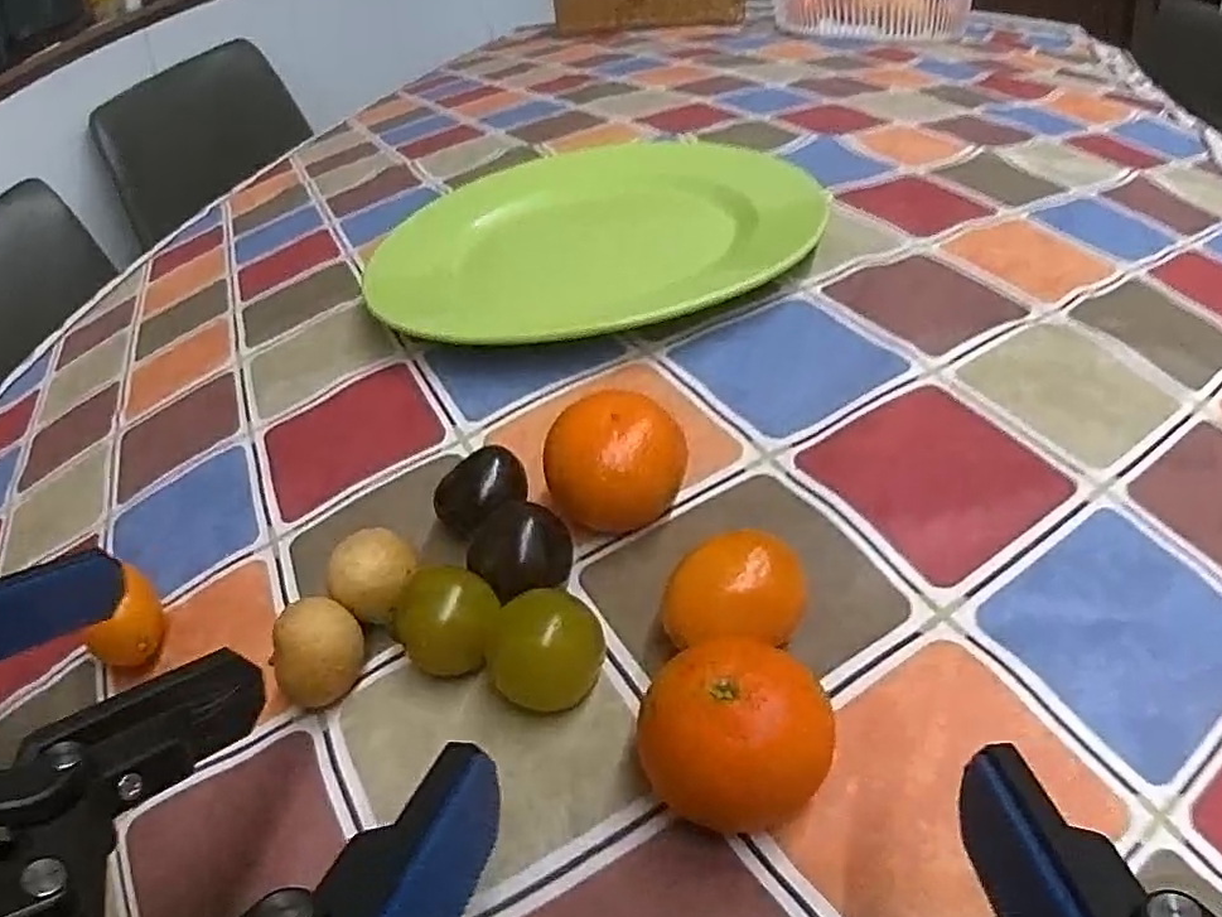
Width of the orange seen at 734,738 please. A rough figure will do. 4 cm
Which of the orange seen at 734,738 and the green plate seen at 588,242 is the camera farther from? the green plate
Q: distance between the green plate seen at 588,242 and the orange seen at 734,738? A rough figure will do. 29 cm
